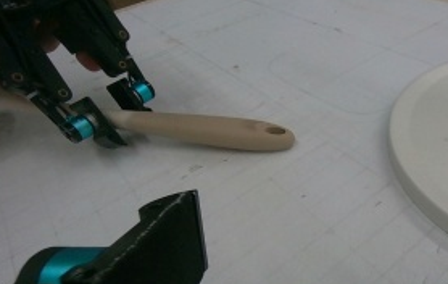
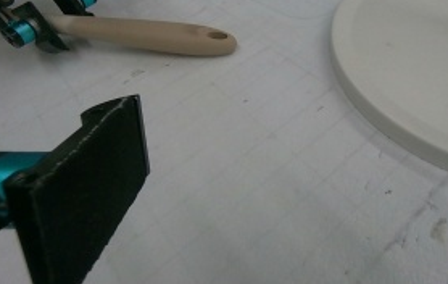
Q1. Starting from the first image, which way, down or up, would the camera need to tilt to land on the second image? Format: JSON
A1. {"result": "down"}

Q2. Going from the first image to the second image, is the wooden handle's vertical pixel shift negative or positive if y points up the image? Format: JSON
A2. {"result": "positive"}

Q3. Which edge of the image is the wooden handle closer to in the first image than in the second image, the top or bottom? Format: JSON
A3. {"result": "bottom"}

